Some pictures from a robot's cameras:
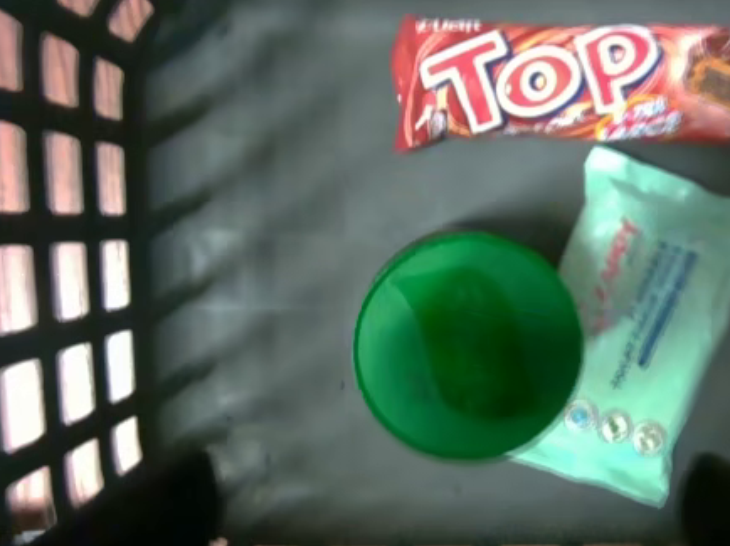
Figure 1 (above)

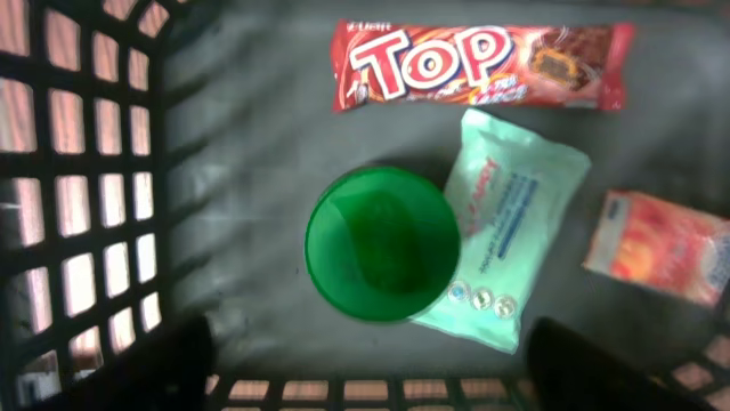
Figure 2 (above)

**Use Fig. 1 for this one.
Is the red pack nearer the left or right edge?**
right

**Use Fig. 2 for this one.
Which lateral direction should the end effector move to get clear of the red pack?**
left

